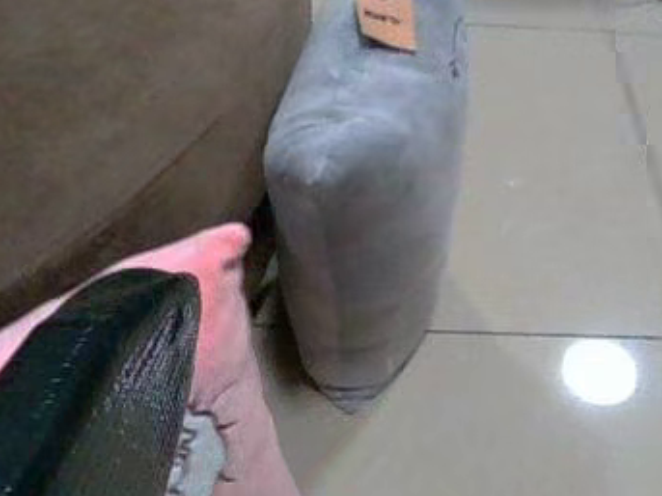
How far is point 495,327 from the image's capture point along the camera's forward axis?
80.6cm

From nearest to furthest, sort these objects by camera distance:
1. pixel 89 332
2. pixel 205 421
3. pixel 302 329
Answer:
1. pixel 89 332
2. pixel 205 421
3. pixel 302 329

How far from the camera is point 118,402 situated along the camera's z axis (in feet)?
0.252

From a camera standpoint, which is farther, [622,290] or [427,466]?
[622,290]

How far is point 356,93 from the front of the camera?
48.1 cm

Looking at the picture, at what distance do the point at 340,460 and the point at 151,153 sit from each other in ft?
1.179

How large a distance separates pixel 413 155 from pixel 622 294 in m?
0.452

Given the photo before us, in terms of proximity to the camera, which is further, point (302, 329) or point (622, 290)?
point (622, 290)

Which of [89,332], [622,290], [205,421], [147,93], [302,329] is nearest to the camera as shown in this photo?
[89,332]

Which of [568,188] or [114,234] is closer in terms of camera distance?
[114,234]

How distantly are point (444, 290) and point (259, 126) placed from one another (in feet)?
1.108

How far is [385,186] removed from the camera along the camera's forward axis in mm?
470

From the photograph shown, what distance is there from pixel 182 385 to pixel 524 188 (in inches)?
34.14

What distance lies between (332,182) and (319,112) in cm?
5.7

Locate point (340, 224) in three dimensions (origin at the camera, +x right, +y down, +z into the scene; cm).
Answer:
(0.6, -1.4, 47.1)

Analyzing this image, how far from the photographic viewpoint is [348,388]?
28.68 inches

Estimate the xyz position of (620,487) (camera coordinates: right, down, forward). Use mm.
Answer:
(261, 216, 694)

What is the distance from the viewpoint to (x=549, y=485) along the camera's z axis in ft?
2.284

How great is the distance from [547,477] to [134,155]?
467 mm

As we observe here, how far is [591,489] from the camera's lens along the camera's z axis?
693mm

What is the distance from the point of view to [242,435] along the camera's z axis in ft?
1.444

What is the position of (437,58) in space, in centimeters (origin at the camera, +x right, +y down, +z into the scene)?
(7.2, -12.8, 52.3)

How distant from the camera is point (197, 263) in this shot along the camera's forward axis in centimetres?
39.2
